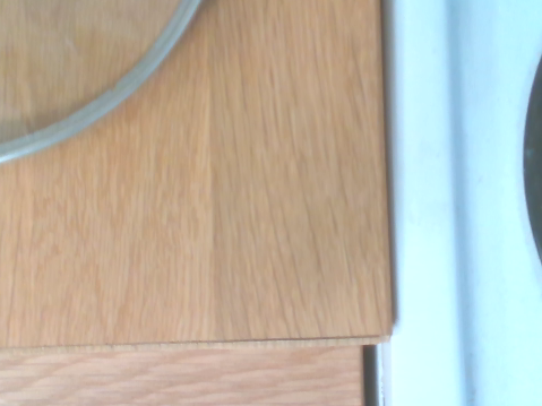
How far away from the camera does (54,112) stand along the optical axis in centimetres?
20.1

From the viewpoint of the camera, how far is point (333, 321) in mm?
198

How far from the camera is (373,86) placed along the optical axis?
20.1 cm

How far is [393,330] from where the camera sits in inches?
7.81

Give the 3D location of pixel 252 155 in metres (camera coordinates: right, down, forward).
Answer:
(-0.005, -0.014, 0.200)

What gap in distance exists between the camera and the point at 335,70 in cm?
20.1

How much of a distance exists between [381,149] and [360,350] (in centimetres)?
5.9

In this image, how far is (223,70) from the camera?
0.20m

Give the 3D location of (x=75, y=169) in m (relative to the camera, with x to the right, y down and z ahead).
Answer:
(-0.057, -0.010, 0.200)

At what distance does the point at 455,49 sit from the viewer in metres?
0.20

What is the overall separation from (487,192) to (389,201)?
0.091ft

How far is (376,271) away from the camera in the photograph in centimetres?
19.8

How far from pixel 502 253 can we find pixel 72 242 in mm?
124

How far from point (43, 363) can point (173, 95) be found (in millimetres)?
87

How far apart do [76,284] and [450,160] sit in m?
0.11

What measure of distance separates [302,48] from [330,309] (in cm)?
7.7

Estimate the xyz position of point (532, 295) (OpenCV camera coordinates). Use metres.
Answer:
(0.075, 0.027, 0.199)

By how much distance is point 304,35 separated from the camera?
7.93 inches
